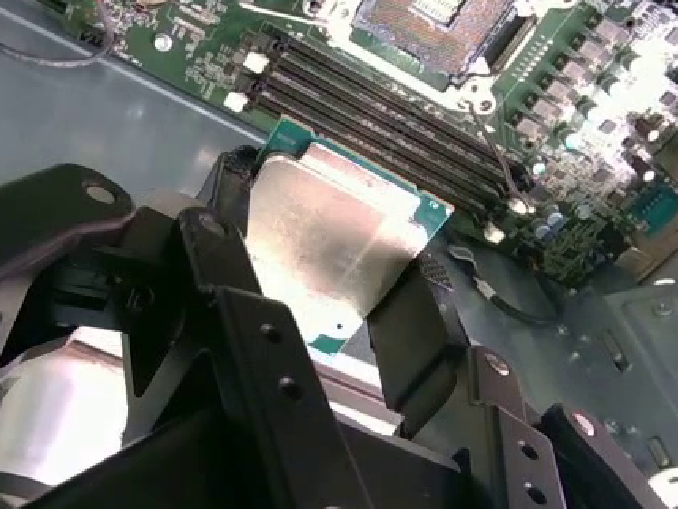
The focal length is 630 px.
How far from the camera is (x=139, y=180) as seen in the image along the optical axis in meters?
0.223

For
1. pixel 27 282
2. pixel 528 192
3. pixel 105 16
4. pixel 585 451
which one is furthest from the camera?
pixel 528 192

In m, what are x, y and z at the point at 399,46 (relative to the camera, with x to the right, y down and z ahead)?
(0.026, -0.093, 0.286)

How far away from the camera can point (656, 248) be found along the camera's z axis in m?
0.332

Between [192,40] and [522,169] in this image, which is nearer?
[192,40]

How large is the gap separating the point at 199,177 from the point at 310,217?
118mm

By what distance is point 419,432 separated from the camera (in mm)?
122

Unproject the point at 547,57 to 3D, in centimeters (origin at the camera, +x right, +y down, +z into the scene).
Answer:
(9.4, -8.9, 29.5)

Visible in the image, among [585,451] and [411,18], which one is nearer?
[585,451]

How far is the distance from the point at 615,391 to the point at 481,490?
21.5cm

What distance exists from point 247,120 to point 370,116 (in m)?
0.059

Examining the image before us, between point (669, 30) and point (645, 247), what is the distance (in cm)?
10.7

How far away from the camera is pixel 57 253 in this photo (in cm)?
9.0

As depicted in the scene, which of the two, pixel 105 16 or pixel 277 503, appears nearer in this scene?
pixel 277 503

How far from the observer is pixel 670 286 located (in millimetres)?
310

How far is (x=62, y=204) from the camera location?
0.096 m

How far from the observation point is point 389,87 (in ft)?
0.976

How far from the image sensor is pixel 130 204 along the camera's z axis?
0.108 metres

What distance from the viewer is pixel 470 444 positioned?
0.334 ft

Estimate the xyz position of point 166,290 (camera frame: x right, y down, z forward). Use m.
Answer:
(-0.030, 0.006, 0.107)

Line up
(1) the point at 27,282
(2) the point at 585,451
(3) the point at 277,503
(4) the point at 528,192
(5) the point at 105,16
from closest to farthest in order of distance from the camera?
(3) the point at 277,503 < (1) the point at 27,282 < (2) the point at 585,451 < (5) the point at 105,16 < (4) the point at 528,192

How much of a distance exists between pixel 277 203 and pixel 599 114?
8.63 inches

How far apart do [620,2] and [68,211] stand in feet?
0.877
